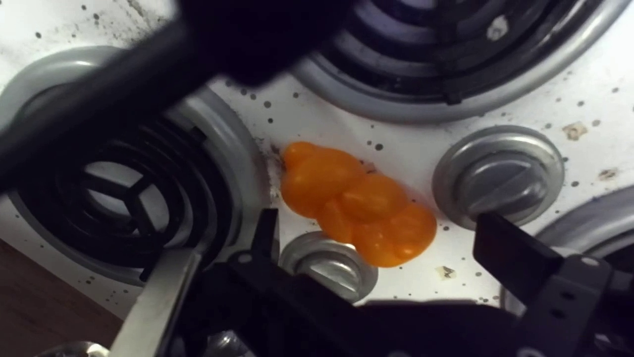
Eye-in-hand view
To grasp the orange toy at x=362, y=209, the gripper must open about 3.4 cm.
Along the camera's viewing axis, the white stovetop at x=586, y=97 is 14.2 cm out.
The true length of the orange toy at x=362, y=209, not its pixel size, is 7.6 cm.
